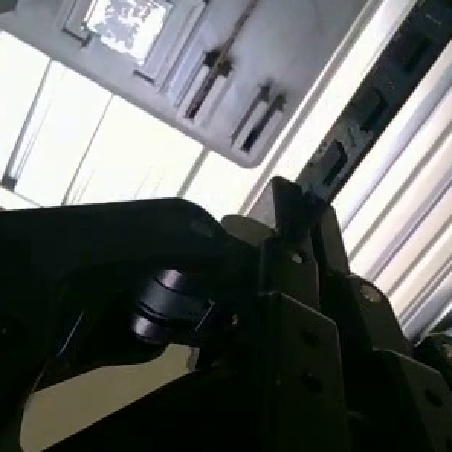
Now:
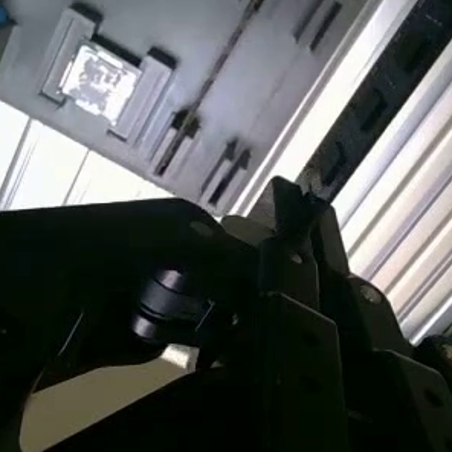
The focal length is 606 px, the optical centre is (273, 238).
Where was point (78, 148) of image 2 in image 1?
[102, 92]
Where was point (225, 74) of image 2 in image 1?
[262, 7]
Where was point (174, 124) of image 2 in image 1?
[206, 63]
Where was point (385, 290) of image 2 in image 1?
[423, 250]
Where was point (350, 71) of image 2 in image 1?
[393, 7]
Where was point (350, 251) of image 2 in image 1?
[387, 207]
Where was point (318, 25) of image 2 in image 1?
out of view
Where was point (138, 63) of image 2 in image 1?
out of view
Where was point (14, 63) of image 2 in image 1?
out of view
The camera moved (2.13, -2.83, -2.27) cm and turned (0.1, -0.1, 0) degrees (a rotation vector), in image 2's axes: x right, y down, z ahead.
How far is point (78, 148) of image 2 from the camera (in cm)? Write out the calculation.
Match in image 1: (102, 92)
Lens distortion: small
Without the rotation = (102, 92) rotated by (-0.1, 0.1, 0) degrees = (103, 93)
Parallax in y = 93 - 148 = -55 px
Pixels from centre = 93 - 238 = -145 px
Depth = (focal length · move down - pixels from centre · move ahead) / parallax = (606 · (-2.83) - (-145) · (-2.27)) / (-55) = (-1714.98 - 329.15) / (-55) = -2044.13 / (-55) = 37.2 cm
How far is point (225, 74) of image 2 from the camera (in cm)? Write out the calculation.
Match in image 1: (262, 7)
Lens distortion: small
Without the rotation = (262, 7) rotated by (-0.1, 0.1, 0) degrees = (263, 8)
Parallax in y = 8 - 74 = -66 px
Pixels from centre = 8 - 238 = -230 px
Depth = (focal length · move down - pixels from centre · move ahead) / parallax = (606 · (-2.83) - (-230) · (-2.27)) / (-66) = (-1714.98 - 522.1) / (-66) = -2237.08 / (-66) = 33.9 cm
